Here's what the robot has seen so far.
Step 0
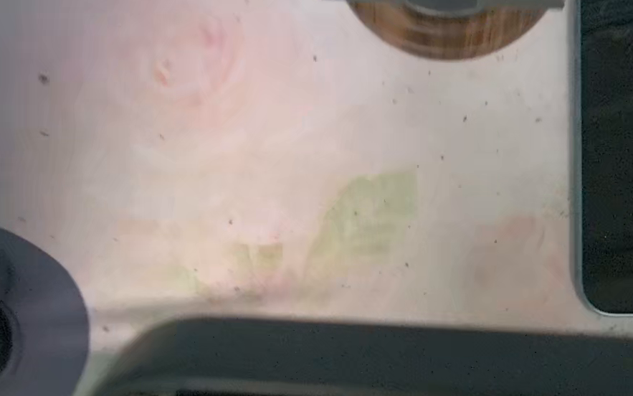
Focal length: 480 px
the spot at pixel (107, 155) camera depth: 22.4 centimetres
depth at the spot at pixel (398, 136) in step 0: 19.1 centimetres
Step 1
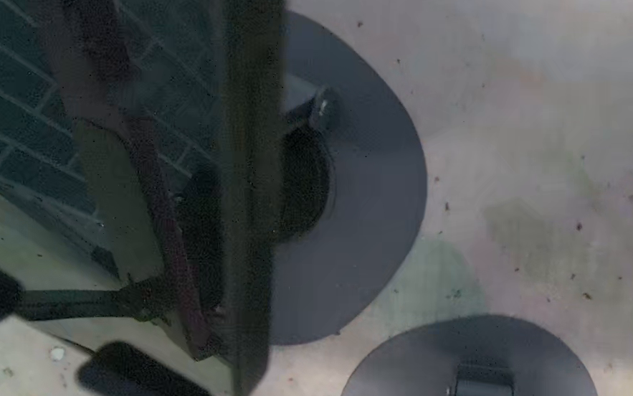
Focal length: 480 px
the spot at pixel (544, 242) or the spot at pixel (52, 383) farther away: The spot at pixel (52, 383)
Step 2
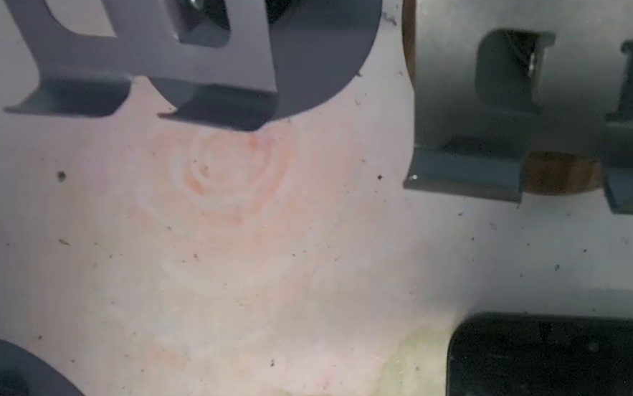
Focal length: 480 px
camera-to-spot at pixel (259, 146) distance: 17.2 centimetres
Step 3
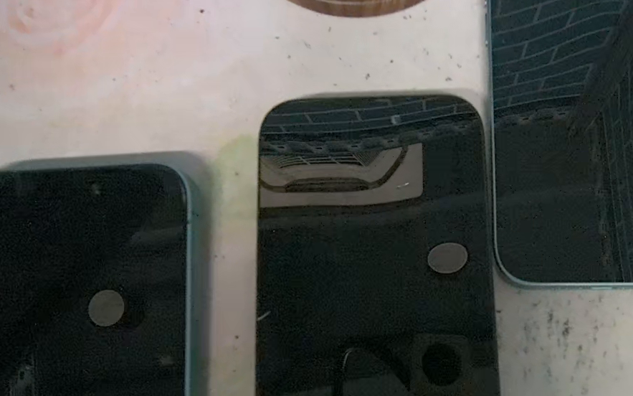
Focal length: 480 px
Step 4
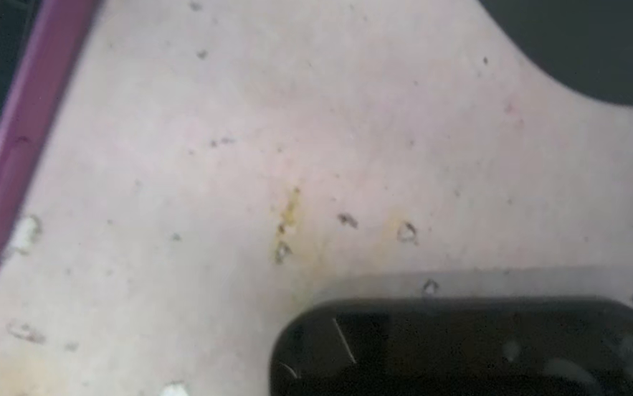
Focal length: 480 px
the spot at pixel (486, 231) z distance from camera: 8.7 centimetres
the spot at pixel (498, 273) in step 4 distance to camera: 8.6 centimetres
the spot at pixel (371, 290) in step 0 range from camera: 18.3 centimetres
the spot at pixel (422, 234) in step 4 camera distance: 8.9 centimetres
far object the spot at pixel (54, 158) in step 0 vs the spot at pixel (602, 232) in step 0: The spot at pixel (54, 158) in step 0
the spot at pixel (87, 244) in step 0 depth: 22.0 centimetres
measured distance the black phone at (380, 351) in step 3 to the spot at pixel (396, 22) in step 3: 11.0 centimetres
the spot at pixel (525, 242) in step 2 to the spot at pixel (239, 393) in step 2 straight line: 10.5 centimetres
